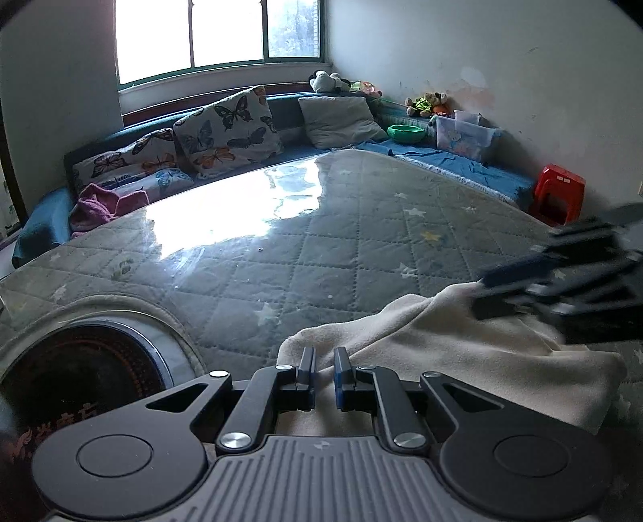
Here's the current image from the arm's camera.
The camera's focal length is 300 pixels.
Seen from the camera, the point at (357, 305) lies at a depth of 23 centimeters.
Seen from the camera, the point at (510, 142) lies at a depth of 161 centimeters.
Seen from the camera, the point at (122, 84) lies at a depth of 157 centimeters.
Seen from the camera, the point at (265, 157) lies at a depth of 168 centimeters.
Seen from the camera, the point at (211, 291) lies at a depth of 25 centimeters.
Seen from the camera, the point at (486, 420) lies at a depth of 6 centimeters.
